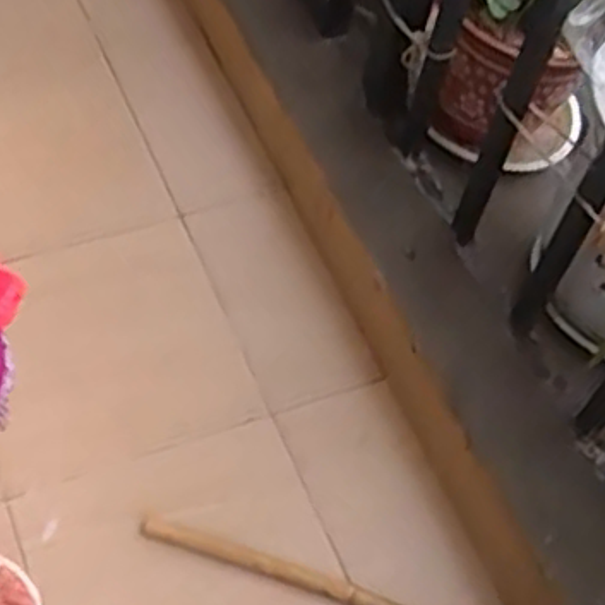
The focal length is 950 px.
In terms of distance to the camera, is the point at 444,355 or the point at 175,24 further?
the point at 175,24

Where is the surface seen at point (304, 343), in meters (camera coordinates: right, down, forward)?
(0.001, 0.049, 1.114)

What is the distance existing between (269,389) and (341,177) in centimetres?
26.1

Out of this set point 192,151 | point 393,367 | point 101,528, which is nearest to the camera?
point 101,528

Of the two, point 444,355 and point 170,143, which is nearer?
point 444,355

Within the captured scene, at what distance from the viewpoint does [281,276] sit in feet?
3.837

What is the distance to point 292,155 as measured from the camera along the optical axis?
1.205 meters

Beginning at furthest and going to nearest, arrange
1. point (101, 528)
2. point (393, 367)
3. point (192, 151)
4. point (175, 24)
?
1. point (175, 24)
2. point (192, 151)
3. point (393, 367)
4. point (101, 528)

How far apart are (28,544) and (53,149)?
581mm

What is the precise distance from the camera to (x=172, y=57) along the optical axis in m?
1.393

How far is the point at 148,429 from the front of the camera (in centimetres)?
103.6

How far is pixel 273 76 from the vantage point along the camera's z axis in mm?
1240

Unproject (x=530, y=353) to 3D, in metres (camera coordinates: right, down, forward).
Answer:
(0.227, 0.053, 0.972)

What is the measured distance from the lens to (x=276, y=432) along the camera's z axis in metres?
1.048

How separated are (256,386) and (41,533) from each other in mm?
289

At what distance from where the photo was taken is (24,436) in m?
0.992

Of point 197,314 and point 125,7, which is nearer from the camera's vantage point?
point 197,314

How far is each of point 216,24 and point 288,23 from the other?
161 mm

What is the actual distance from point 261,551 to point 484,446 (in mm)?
246

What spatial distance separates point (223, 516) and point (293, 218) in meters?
0.405

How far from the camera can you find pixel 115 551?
36.94 inches

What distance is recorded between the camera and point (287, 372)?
3.582ft

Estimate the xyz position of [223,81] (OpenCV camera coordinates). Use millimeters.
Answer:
(-110, -300, 1333)
